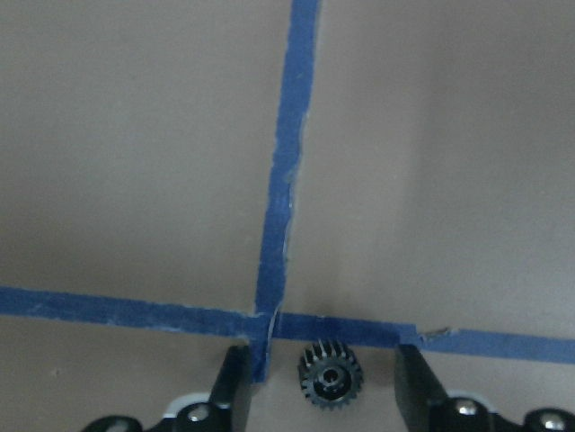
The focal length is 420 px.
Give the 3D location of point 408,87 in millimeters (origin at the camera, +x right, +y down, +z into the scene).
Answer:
(40, -43, 140)

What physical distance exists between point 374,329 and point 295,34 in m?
0.105

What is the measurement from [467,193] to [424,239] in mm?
22

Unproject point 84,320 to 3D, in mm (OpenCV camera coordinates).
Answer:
(-71, 36, 144)

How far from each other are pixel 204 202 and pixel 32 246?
59mm

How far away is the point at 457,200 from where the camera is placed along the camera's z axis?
0.147m

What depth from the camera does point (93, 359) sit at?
0.147m

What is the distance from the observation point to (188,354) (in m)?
0.149

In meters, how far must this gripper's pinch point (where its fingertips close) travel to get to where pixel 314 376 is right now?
0.017

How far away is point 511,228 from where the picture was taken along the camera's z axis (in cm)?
15.0

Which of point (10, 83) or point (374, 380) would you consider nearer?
point (10, 83)

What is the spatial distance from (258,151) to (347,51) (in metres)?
0.044

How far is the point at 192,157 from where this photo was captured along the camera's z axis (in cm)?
13.8

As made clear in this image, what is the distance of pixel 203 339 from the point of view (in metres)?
0.148

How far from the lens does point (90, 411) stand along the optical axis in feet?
0.491

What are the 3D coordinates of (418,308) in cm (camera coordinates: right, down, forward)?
(4.7, 3.3, 15.2)

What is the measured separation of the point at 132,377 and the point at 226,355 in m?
0.035

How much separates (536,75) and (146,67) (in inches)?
5.13

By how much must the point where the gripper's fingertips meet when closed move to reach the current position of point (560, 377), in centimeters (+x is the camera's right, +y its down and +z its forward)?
(9.2, 0.4, 0.0)

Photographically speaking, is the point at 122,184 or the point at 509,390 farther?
the point at 509,390

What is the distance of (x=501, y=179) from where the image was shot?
147 millimetres

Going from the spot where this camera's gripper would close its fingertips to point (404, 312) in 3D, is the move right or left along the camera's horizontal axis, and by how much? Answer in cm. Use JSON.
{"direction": "right", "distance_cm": 2.9}

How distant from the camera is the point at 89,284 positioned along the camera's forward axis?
0.467 ft
